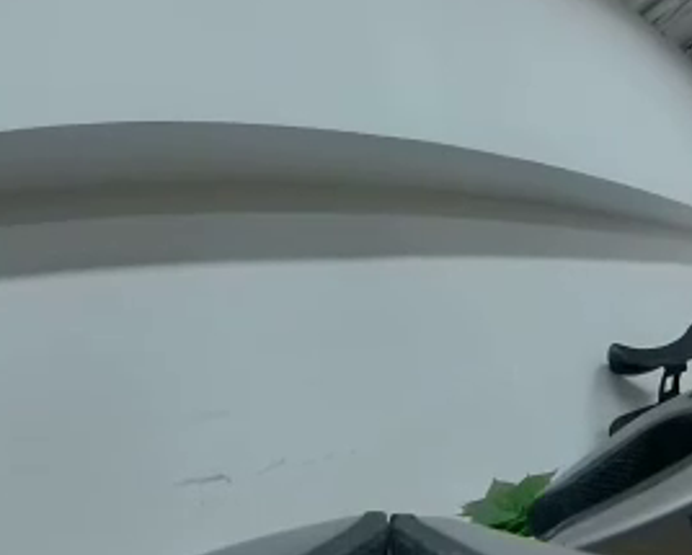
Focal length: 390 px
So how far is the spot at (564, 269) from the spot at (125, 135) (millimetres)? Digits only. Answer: 954
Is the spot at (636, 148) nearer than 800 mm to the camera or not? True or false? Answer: False.
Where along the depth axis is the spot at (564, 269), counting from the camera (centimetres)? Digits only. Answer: 89.2
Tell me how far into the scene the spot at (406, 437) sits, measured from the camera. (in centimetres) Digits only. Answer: 61.2
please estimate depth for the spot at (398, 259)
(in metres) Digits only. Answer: 0.733
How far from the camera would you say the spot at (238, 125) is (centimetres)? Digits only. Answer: 54.5
